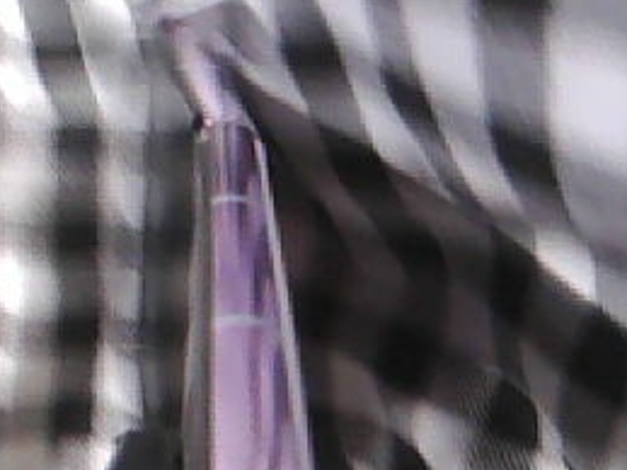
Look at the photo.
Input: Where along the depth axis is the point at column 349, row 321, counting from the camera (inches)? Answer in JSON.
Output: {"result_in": 7.9}
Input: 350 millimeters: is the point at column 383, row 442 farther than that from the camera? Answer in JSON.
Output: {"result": false}
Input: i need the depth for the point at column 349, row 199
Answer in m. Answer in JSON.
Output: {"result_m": 0.195}
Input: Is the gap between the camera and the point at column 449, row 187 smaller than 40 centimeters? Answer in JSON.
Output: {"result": true}
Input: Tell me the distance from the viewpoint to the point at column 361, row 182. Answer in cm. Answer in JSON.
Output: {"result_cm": 19.2}
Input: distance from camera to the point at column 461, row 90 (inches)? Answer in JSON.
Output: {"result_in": 6.3}
